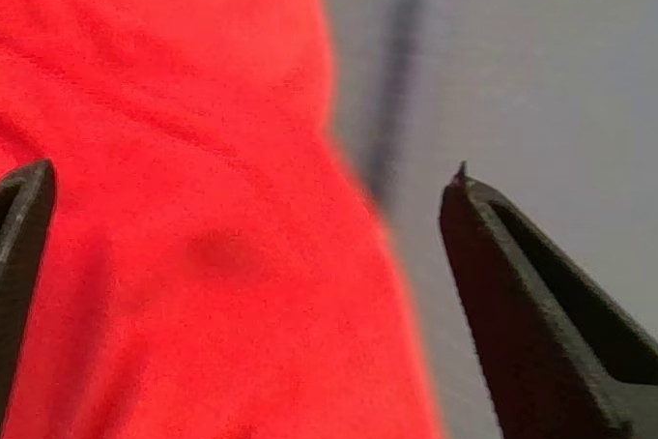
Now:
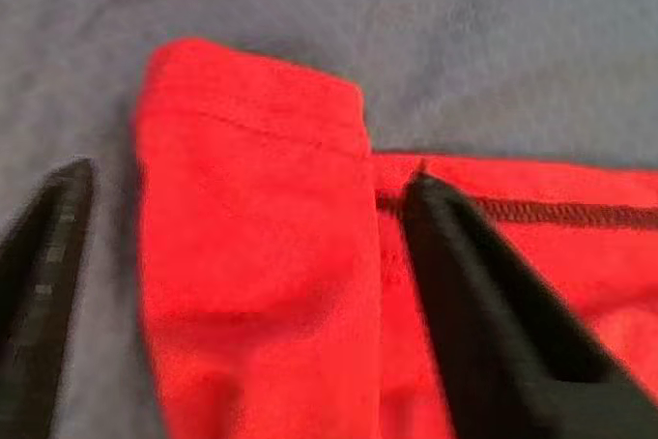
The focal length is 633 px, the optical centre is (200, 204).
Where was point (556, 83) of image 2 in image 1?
out of view
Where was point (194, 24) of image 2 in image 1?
out of view
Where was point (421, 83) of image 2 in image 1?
out of view
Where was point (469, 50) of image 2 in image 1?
out of view
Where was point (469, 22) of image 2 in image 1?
out of view
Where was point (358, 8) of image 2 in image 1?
out of view
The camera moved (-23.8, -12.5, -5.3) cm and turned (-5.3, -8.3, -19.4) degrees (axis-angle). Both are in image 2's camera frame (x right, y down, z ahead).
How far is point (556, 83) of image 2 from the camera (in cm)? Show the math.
Same point in image 1: out of view, so can't triangulate
Estimated depth ≈ 21.6 cm
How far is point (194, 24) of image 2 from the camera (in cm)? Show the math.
Same point in image 1: out of view, so can't triangulate
Estimated depth ≈ 18.7 cm
